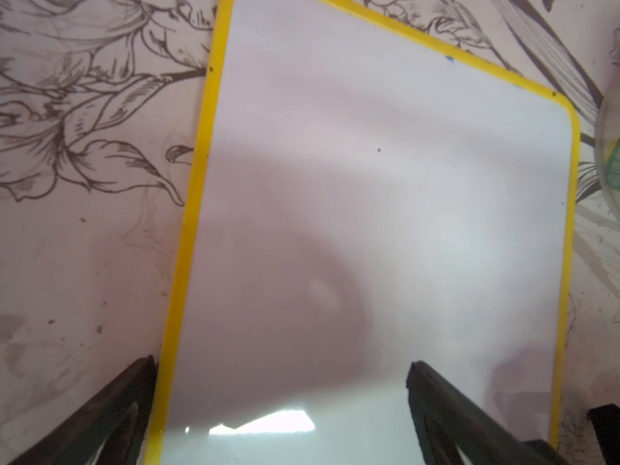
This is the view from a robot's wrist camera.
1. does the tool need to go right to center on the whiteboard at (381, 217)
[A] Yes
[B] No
[A]
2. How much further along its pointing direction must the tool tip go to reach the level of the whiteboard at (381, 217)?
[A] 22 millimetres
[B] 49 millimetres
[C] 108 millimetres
[B]
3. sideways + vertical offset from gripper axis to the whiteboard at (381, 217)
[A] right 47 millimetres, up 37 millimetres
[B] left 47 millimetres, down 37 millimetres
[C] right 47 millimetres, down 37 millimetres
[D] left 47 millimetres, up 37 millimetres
[A]
